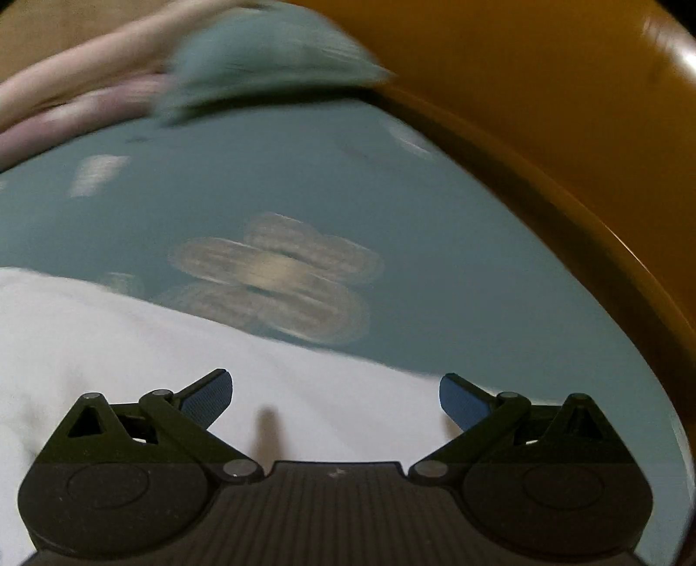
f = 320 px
- 3D dist the spot at pixel (313, 86) to the shirt at (152, 348) (centimeters): 54.8
- greater camera distance (the spot at pixel (468, 385), the shirt at (152, 348)): shirt at (152, 348)
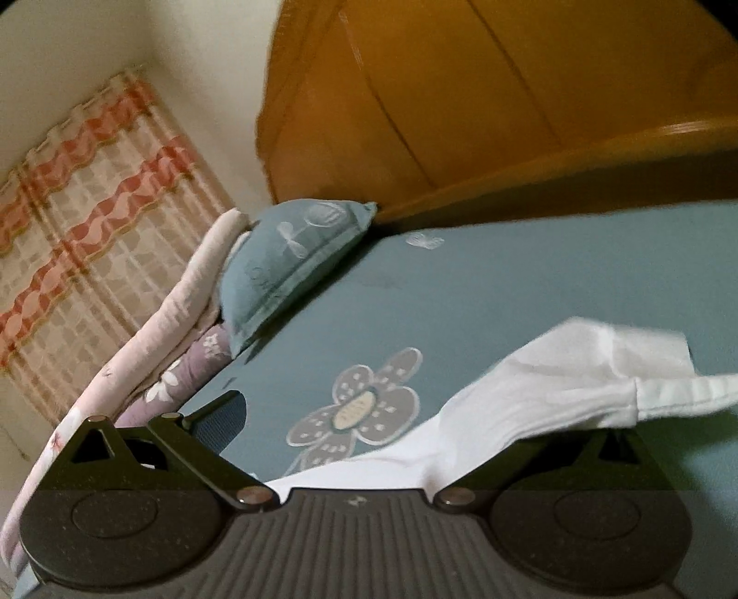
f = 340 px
- 3D dist the spot at pixel (372, 379) to the headboard at (484, 102) (centimeters): 33.4
- greater camera distance (the spot at pixel (219, 327), the headboard at (484, 102)): spot at pixel (219, 327)
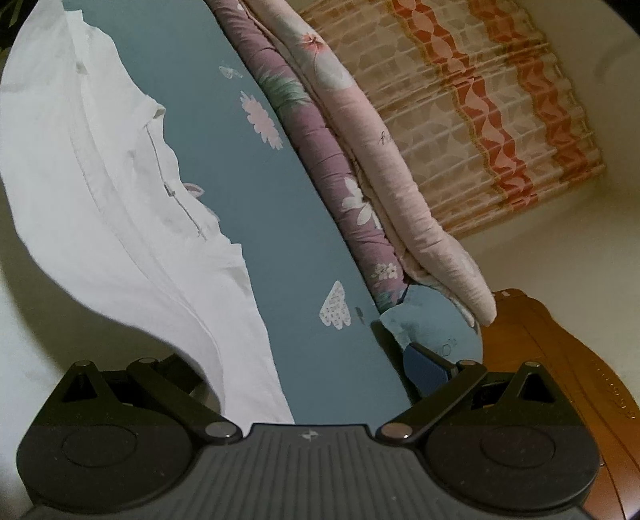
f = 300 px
- 3D dist the spot at pixel (337, 402) to the patterned orange curtain at (487, 119) (centimeters): 229.8
- greater camera distance (the patterned orange curtain at (487, 119), the spot at pixel (94, 96)): patterned orange curtain at (487, 119)
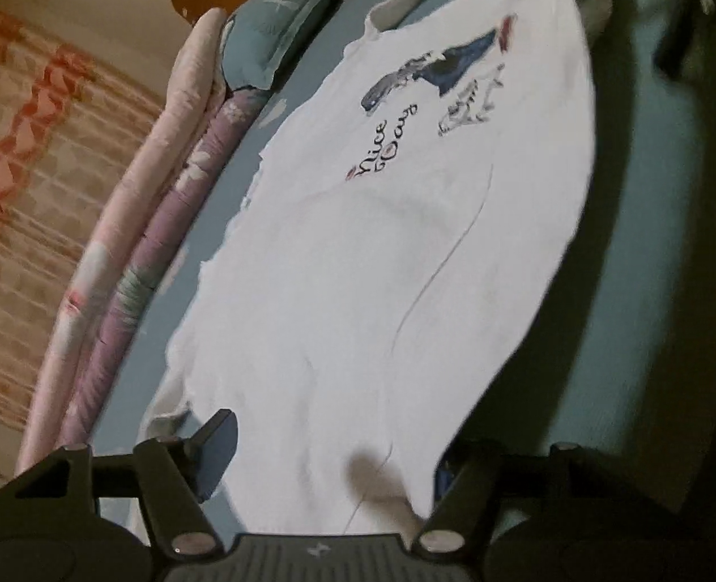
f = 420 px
- 3D dist the spot at pixel (95, 441) to the spot at pixel (552, 245) (centimeters): 98.7
- greater camera distance (the spot at pixel (158, 179), the spot at pixel (305, 90)): spot at pixel (158, 179)
